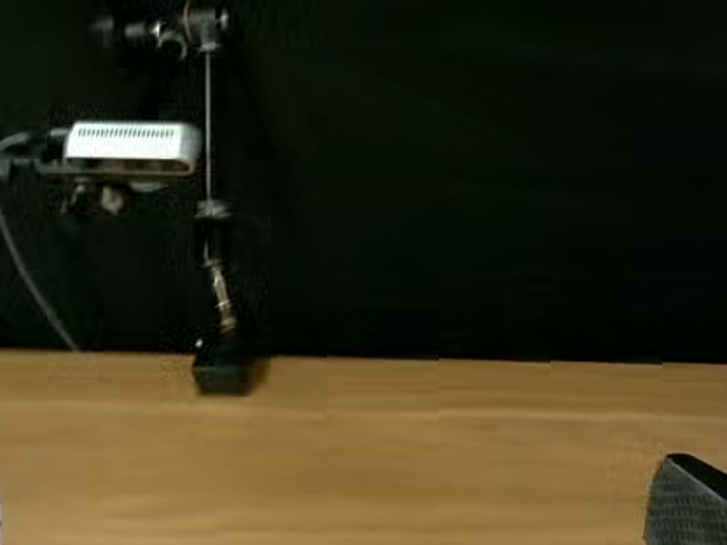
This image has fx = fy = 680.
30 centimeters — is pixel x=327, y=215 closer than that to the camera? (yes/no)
no

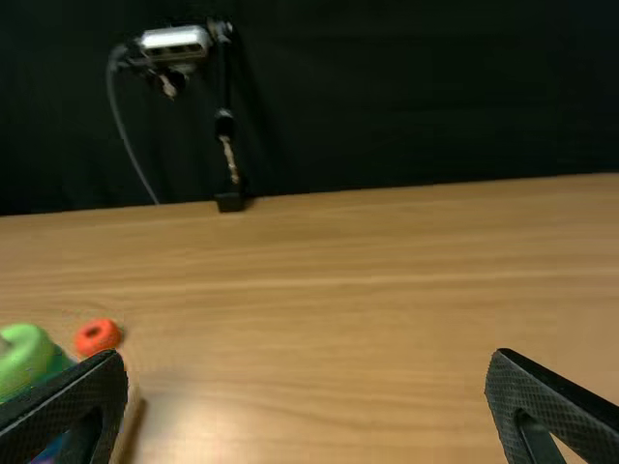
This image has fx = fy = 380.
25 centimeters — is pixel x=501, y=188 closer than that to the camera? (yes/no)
no

